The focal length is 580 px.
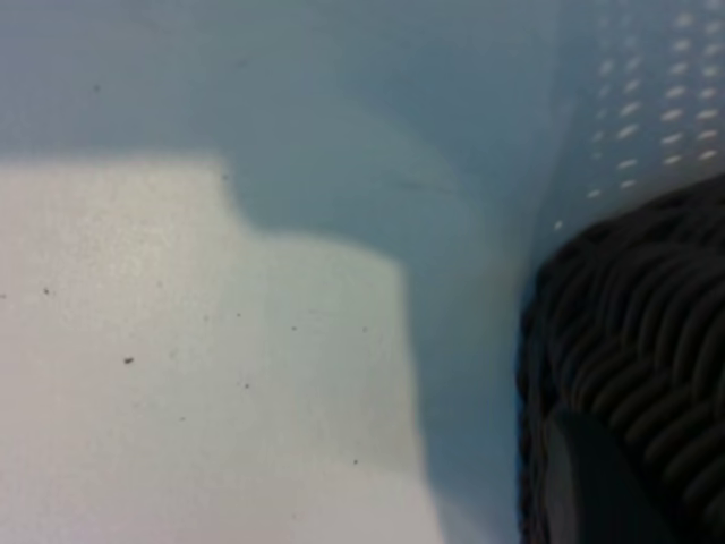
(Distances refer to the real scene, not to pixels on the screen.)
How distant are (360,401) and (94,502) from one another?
0.076 meters

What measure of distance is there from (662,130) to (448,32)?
74mm

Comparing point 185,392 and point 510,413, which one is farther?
point 510,413

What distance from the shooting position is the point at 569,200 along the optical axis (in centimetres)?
16.3

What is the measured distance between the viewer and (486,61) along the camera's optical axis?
0.133 metres

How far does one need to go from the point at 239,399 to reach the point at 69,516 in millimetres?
54

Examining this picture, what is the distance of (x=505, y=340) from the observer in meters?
0.182

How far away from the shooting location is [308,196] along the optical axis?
13.4cm

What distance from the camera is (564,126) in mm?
150

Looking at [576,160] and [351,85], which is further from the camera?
[576,160]

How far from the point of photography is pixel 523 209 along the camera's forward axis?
15.9 centimetres

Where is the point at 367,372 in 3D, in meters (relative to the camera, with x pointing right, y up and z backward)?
(-0.001, -0.033, -0.168)

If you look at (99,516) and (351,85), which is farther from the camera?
(99,516)

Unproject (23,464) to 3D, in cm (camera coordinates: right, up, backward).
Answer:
(-8.4, -5.0, -14.4)

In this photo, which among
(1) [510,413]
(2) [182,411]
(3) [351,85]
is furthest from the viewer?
(1) [510,413]

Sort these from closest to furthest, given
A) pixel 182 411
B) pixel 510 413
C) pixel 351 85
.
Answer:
1. pixel 351 85
2. pixel 182 411
3. pixel 510 413

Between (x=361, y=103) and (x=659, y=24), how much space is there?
78mm

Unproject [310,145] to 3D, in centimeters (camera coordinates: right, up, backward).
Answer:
(-1.3, 2.4, -12.8)

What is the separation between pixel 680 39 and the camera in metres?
0.149

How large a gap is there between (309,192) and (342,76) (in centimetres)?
2.7

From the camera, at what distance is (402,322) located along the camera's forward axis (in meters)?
0.164

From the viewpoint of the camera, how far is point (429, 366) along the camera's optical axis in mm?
176

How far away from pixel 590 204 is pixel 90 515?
0.530ft
